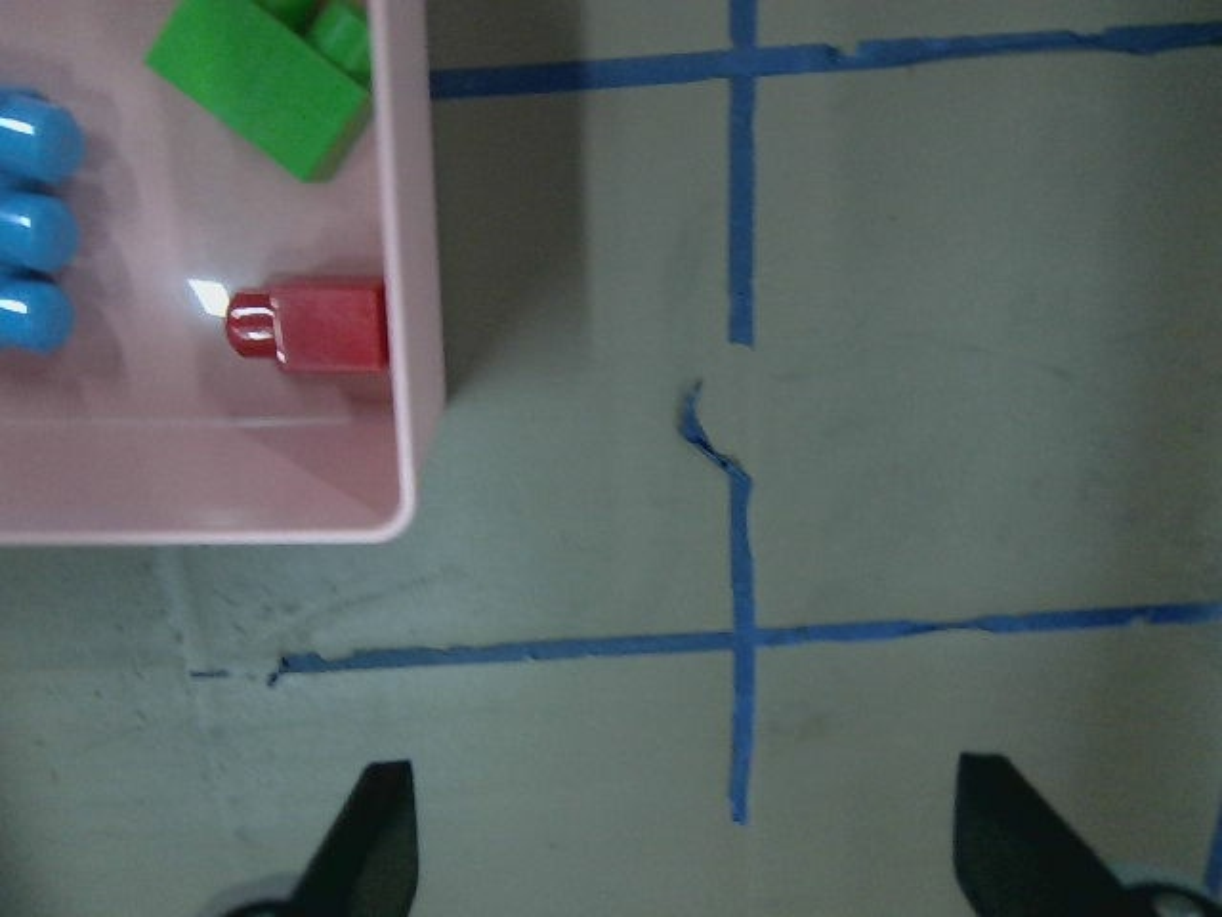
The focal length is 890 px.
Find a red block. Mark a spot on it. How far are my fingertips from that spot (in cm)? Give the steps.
Where the fingertips would meet: pixel (680, 778), depth ≈ 16.0 cm
Red block: pixel (312, 323), depth ≈ 31.7 cm
Forward = object depth - fingertip depth = 31.7 - 16.0 = 15.7 cm
Right of the fingertips ≈ -12.0 cm
Down from the fingertips ≈ -10.6 cm
Total distance = √(forward² + right² + down²) = √(15.7² + (-12.0)² + (-10.6)²) = 22.4 cm
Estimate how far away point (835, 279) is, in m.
0.35
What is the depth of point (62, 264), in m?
0.32
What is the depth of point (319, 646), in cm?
39.9
